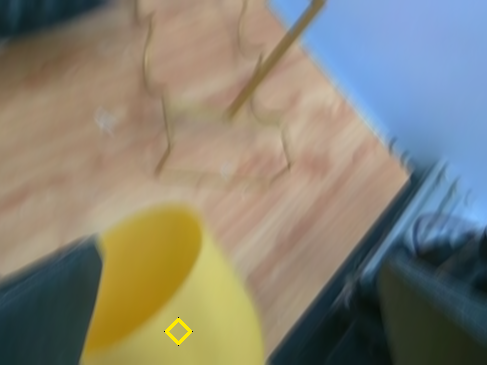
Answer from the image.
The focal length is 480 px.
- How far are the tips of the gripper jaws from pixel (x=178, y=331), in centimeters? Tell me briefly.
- Approximately 5.4 cm.
